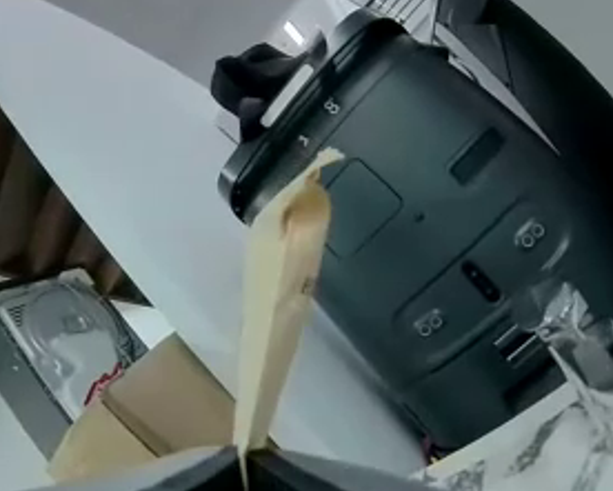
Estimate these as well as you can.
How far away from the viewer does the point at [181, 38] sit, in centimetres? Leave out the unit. 472.4
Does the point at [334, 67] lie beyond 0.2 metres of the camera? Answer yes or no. yes
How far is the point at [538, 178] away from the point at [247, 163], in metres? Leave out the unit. 0.521
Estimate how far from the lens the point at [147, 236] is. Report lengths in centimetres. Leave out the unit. 72.2
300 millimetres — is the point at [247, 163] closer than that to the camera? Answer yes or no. no
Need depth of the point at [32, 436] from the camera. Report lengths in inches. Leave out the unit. 43.0
